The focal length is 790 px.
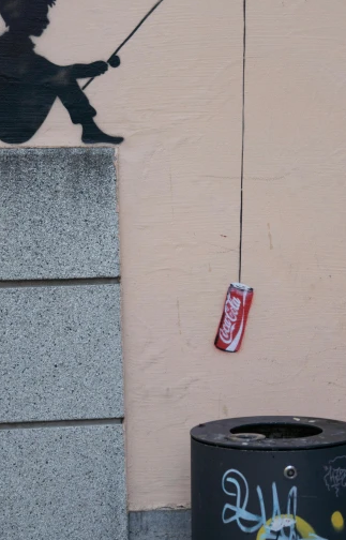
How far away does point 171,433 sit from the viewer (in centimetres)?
319

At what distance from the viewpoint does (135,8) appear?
3.14 metres

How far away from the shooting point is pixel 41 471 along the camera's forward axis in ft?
10.3

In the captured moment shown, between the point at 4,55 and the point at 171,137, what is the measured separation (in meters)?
0.73

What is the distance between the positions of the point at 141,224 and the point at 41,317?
1.78 ft

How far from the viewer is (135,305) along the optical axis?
10.4 ft

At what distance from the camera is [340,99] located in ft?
10.5

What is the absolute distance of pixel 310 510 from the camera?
2.42 meters

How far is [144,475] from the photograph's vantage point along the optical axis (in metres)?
3.19

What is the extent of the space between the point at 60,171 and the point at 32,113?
0.86 ft

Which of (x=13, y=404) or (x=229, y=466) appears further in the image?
(x=13, y=404)

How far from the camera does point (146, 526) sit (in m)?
3.19

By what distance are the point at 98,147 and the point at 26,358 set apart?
2.90 ft

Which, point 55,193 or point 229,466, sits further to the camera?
point 55,193

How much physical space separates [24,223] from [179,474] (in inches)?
46.6

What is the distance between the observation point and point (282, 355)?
10.5 feet

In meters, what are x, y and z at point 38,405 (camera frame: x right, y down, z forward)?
(-0.54, 0.54, 3.14)

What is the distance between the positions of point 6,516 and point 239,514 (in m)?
1.12

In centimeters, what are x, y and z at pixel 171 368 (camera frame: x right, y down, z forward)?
(0, 40, 318)

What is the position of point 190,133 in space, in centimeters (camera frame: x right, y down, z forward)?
(7, -54, 316)
